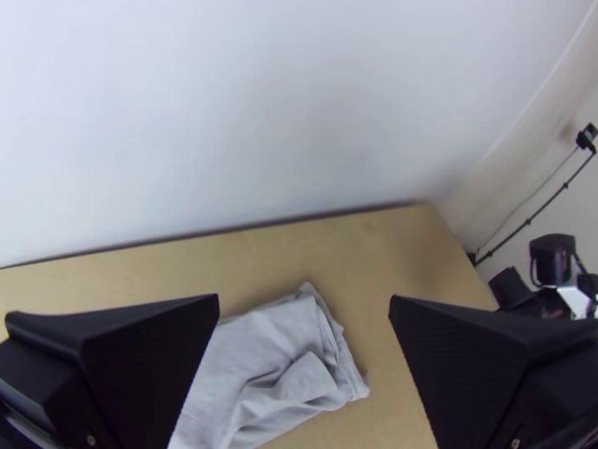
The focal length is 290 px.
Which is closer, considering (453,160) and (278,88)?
(278,88)

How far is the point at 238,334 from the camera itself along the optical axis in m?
0.37

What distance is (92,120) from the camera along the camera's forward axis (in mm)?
253

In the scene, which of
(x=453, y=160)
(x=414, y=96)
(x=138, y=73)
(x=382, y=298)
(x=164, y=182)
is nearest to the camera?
(x=138, y=73)

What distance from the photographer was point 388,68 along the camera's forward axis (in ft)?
1.26

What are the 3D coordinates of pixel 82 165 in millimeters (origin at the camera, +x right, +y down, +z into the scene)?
(-281, -77, 289)

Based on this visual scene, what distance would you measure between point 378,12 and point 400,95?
0.18 metres

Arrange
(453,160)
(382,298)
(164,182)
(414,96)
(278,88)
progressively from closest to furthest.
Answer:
(278,88), (164,182), (414,96), (382,298), (453,160)

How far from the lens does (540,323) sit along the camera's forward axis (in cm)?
4.8

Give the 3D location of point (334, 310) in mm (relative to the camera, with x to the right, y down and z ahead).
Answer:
(63, 155, 499)

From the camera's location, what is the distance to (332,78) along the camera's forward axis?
366mm

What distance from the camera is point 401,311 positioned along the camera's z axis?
9.5cm

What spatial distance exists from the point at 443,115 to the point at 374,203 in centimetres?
30.3

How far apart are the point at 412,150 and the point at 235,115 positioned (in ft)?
1.42

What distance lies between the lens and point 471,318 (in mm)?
59

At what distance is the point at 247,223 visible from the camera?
0.57 meters

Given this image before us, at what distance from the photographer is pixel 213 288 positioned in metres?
0.45

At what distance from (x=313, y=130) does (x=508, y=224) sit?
1.51m

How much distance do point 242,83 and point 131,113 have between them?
5.50 inches

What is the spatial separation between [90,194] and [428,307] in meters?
0.43

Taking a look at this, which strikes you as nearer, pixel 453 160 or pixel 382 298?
pixel 382 298

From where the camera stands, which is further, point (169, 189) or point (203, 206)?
point (203, 206)

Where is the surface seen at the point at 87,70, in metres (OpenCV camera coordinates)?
(-0.219, -0.160, 0.203)
